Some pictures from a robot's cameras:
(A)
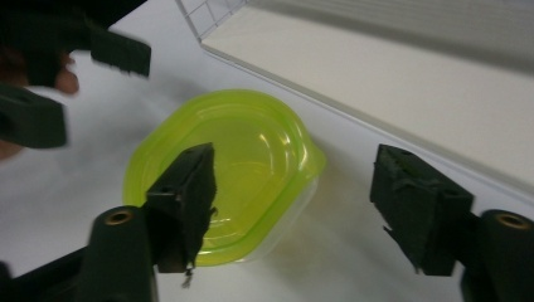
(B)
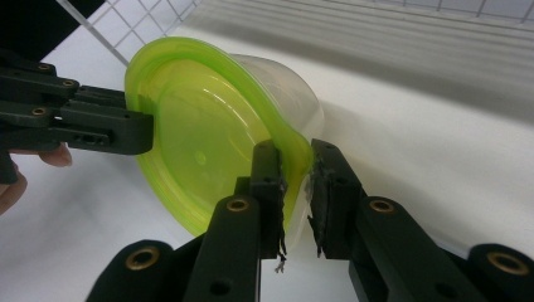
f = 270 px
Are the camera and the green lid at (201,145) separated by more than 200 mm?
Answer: No.
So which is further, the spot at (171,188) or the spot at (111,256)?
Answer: The spot at (111,256) is the more distant one.
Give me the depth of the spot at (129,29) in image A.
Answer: 405 mm from the camera.
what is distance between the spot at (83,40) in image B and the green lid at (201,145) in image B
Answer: I get 375 mm.
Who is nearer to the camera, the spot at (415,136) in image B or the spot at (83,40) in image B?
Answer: The spot at (415,136) in image B is closer.
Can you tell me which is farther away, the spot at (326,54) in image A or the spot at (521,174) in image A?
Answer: The spot at (326,54) in image A is deeper.
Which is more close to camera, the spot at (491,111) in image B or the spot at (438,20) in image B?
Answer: The nearer one is the spot at (491,111) in image B.
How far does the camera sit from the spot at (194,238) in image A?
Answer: Roughly 78 mm.
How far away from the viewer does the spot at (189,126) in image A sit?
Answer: Depth: 172 mm.
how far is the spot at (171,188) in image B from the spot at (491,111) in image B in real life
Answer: It's about 194 mm.
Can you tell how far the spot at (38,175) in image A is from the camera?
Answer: It's roughly 275 mm from the lens.
